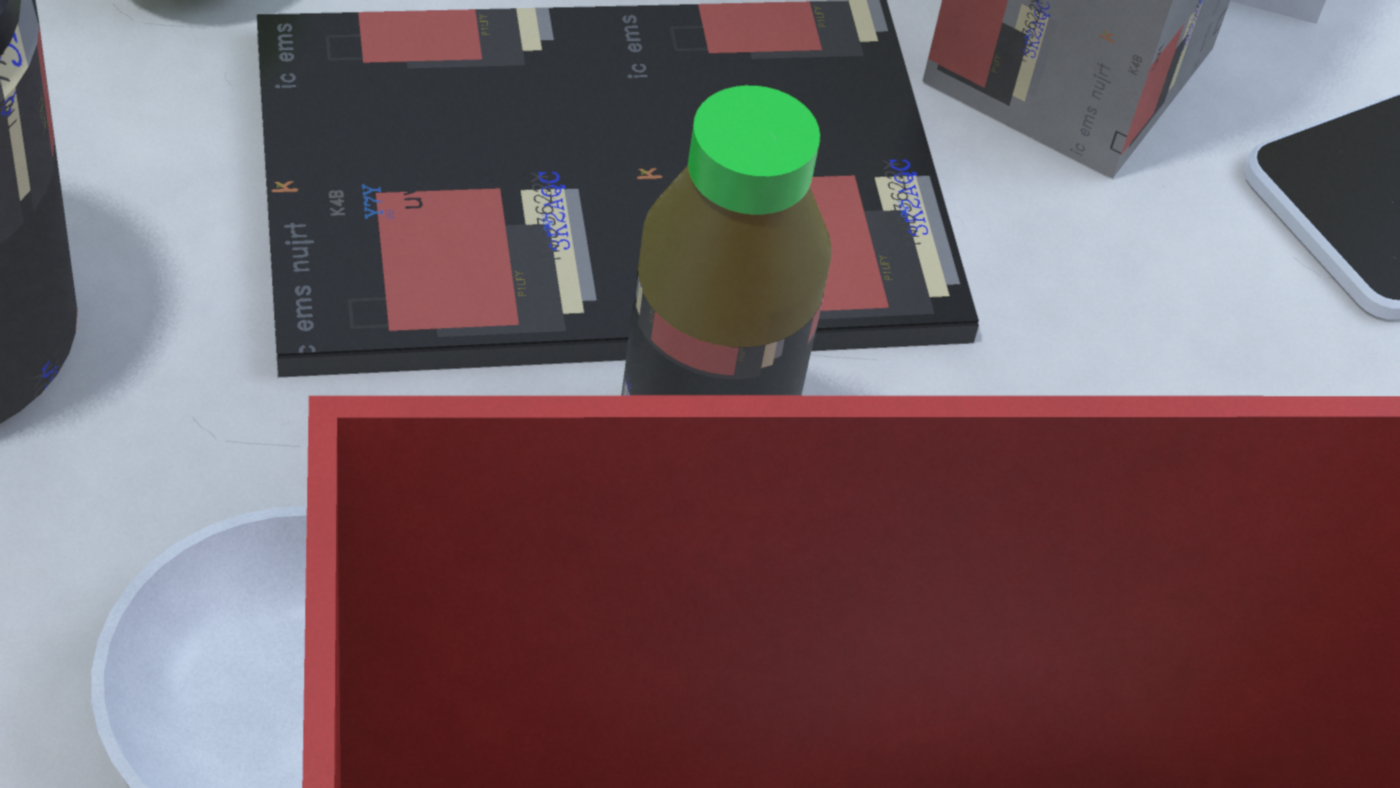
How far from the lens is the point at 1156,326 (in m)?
0.74

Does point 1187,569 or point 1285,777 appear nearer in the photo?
point 1187,569

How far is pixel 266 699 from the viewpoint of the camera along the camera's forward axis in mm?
619

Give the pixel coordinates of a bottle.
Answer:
[733, 257]

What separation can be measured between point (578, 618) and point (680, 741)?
0.164 feet

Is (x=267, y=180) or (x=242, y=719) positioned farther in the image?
(x=267, y=180)

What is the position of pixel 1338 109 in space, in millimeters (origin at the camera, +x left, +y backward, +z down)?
(-206, -804, -92)

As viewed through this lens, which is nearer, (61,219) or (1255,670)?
(1255,670)

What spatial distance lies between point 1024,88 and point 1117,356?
9.5 centimetres

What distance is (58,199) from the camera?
0.64 meters

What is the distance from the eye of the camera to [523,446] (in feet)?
1.36

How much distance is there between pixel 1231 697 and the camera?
499 millimetres

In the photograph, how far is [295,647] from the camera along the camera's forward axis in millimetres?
630

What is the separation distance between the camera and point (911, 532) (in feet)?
1.46

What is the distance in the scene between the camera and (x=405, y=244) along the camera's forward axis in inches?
28.04

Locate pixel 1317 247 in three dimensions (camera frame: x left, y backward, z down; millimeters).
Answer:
(-187, -756, -44)

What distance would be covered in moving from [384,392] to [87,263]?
96mm

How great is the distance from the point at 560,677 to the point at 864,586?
6.1 cm
